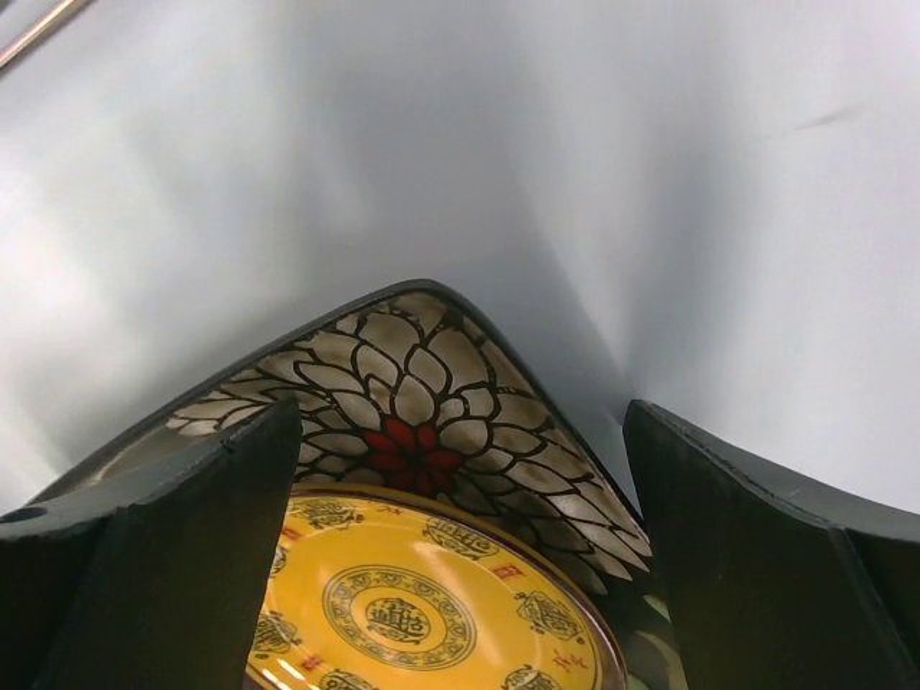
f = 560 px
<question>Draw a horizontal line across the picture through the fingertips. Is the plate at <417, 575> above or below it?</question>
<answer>In the picture, the plate at <417, 575> is below the fingertips.</answer>
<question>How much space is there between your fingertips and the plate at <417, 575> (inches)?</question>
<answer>Distance is 2.0 in.</answer>
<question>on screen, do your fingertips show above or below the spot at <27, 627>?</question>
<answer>In the image, the fingertips are above the spot at <27, 627>.</answer>
